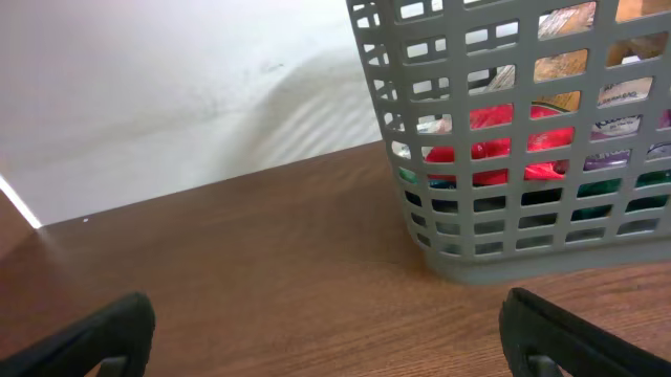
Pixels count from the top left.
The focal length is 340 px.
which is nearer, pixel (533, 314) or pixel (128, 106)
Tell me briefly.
Closer: pixel (533, 314)

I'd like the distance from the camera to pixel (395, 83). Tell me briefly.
Looks like 8.4 inches.

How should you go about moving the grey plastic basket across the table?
Grip it firmly by its rim or side and keep it level so nothing inside spills out.

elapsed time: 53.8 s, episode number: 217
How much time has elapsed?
53.8 s

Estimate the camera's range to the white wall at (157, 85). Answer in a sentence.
The white wall at (157, 85) sits about 21.5 inches away.

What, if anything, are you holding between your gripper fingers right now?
Nothing, the gripper is empty.

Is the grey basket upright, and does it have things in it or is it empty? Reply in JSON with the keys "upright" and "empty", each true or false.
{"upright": true, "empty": false}

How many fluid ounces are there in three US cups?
Three US cups hold 24 US fluid ounces.

